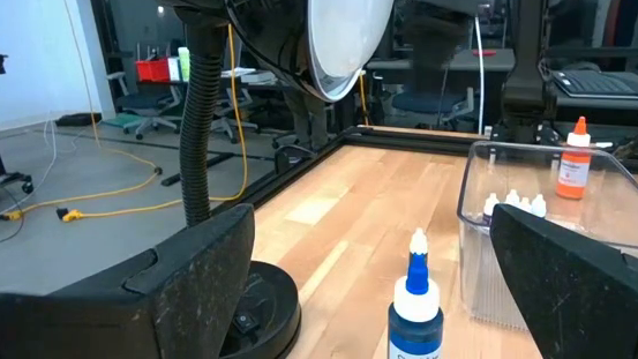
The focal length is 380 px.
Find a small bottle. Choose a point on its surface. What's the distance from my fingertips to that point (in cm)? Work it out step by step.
Where the fingertips would meet: at (377, 221), depth ≈ 11.0 cm
Small bottle: at (414, 312), depth ≈ 21.5 cm
Ahead = object depth - fingertip depth = 21.5 - 11.0 = 10.5 cm
Right of the fingertips ≈ 3.2 cm
Down from the fingertips ≈ 7.1 cm
Distance = √(ahead² + right² + down²) = √(10.5² + 3.2² + 7.1²) = 13.1 cm
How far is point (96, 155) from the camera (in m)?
2.50
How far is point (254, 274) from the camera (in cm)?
35.2
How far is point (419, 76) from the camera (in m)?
0.36
